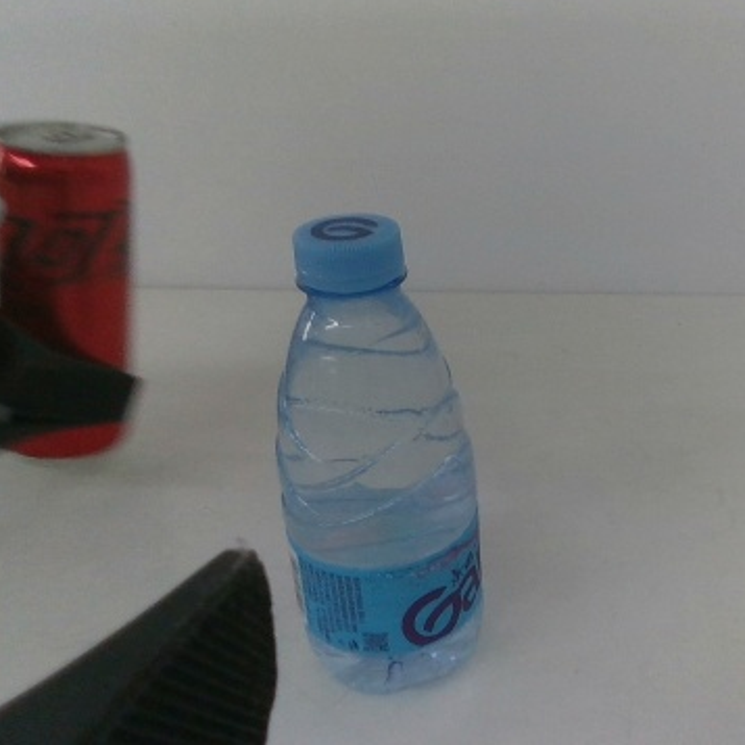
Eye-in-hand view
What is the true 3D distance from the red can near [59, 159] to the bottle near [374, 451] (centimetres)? Roughly 21.8 centimetres in a straight line.
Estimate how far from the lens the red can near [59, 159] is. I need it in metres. Estimated at 0.398 metres.
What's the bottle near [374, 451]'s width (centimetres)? That'd be about 6.2 centimetres.
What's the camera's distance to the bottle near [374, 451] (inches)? 11.2 inches or so.
